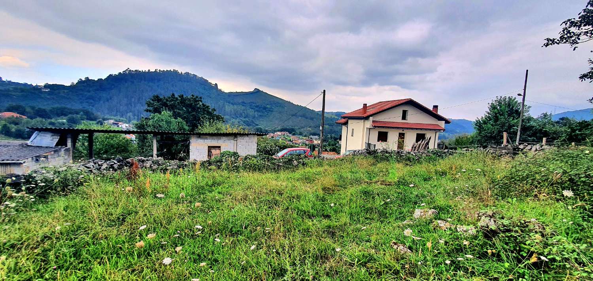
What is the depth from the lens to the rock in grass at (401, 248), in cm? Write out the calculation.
Edge pixels: (390, 244), (411, 252)
Actual size across the view ≈ 26.6 cm
Size in pixels = √((411 − 390)² + (252 − 244)²) = 22 px
Focal length ≈ 210 px
Distance = focal length × actual size / size in pixels = 210 × 26.6 / 22 = 253.9 cm
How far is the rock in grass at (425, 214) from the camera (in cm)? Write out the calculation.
Edge pixels: (413, 213), (437, 213)
Actual size across the view ≈ 38.6 cm
Size in pixels = 437 − 413 = 24 px
Distance = focal length × actual size / size in pixels = 210 × 38.6 / 24 = 337.8 cm
